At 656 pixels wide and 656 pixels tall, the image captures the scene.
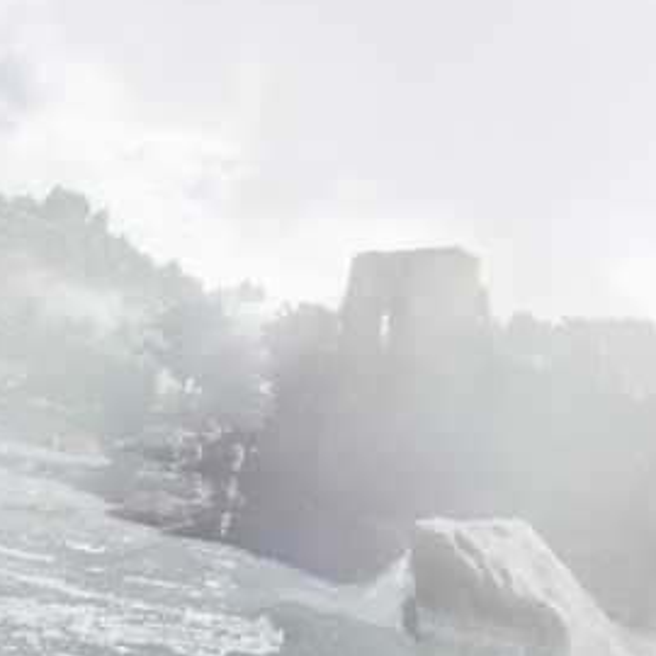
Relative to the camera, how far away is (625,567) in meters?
22.8

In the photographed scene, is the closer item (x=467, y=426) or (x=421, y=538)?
(x=421, y=538)

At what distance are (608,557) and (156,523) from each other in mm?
16361

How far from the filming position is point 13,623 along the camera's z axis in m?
14.5

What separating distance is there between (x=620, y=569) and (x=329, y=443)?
49.4 feet

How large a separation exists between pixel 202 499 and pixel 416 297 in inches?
509

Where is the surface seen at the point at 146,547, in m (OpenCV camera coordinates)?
(-5.80, 7.22, 26.24)

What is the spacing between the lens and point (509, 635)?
14378 millimetres

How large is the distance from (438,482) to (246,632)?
1841cm

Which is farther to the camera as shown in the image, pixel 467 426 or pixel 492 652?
pixel 467 426

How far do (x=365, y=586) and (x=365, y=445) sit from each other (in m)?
11.2

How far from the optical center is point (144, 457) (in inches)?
1676

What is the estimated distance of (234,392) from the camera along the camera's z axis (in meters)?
71.9

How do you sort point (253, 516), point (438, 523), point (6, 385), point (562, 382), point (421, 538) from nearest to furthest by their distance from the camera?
point (421, 538) → point (438, 523) → point (253, 516) → point (562, 382) → point (6, 385)

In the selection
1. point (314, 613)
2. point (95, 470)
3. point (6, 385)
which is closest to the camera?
point (314, 613)

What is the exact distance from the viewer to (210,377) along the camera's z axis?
72.9m

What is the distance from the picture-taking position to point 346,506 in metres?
33.0

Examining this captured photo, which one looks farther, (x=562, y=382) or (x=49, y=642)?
(x=562, y=382)

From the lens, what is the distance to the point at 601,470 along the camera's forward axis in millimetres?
26608

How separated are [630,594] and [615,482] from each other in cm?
565

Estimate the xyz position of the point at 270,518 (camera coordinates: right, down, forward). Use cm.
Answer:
(-209, 747, 3092)

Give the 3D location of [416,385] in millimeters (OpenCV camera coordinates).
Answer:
(3861, 2432, 32625)

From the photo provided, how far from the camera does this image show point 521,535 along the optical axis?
17.9 meters
